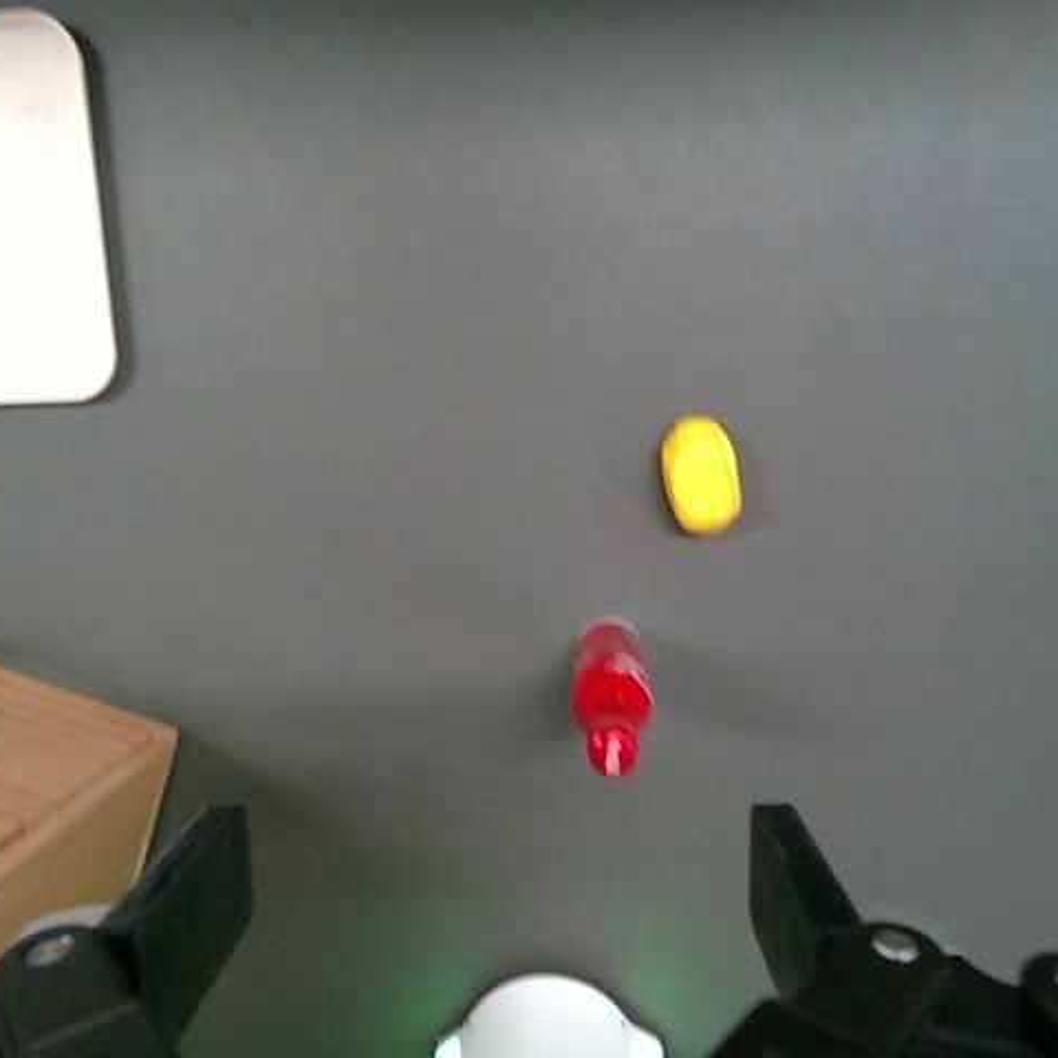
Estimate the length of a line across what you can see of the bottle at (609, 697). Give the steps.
Actual size ≈ 4.8 cm
Edges: (571, 697), (651, 697)
Size in the image = 651 − 571 = 80 px
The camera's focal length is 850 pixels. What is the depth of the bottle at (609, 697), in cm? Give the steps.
Depth = focal length × actual size / size in the image = 850 × 4.8 / 80 = 51.0 cm
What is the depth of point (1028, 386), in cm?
60.9
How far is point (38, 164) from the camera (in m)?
0.607
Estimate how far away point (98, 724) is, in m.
0.642
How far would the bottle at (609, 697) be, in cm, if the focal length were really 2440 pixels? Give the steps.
Depth = focal length × actual size / size in the image = 2440 × 4.8 / 80 = 146.4 cm
